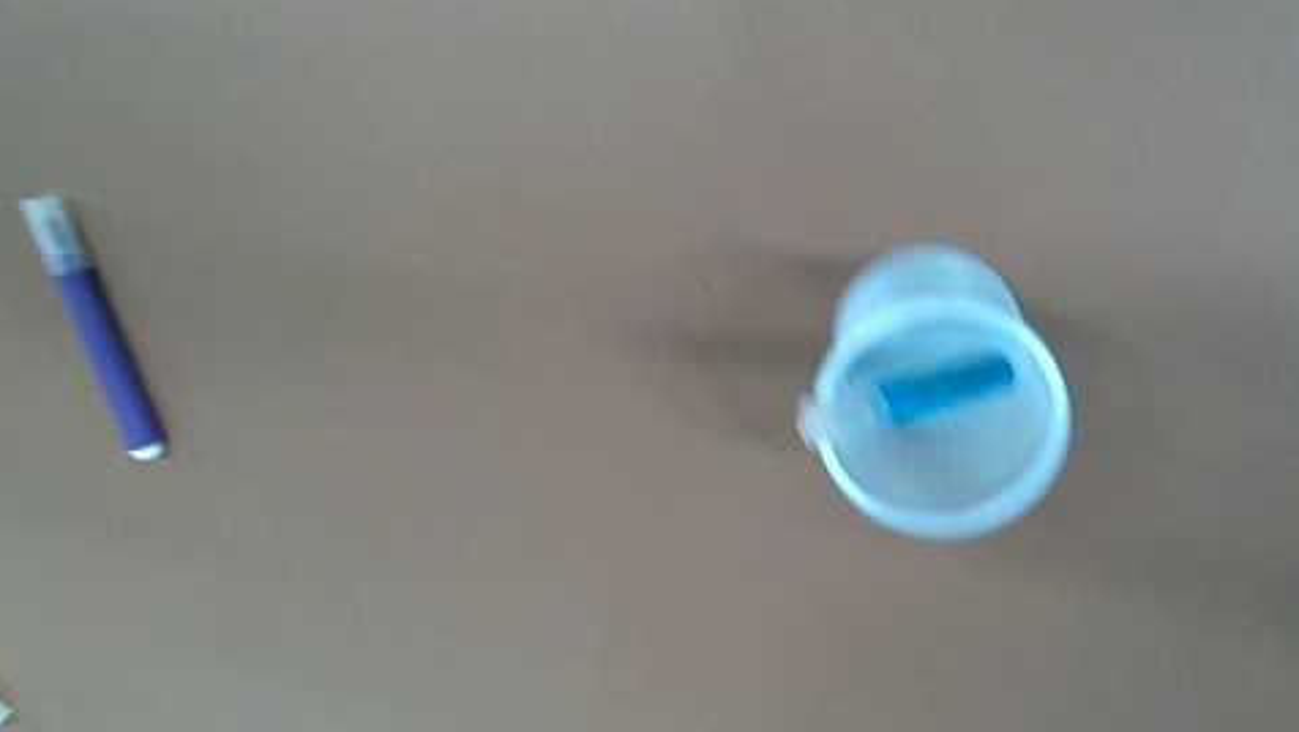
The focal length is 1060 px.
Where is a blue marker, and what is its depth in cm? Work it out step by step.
Pixel: (47, 211)
Edge pixels: (40, 198), (156, 457)
Size in the image = sqrt((156 - 40)**2 + (457 - 198)**2) = 284 px
Physical size ~ 13.2 cm
Distance from the camera = focal length * physical size / size in the image = 1060 * 13.2 / 284 = 49.3 cm
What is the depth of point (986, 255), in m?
0.45
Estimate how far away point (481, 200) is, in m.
0.47
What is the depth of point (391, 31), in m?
0.45
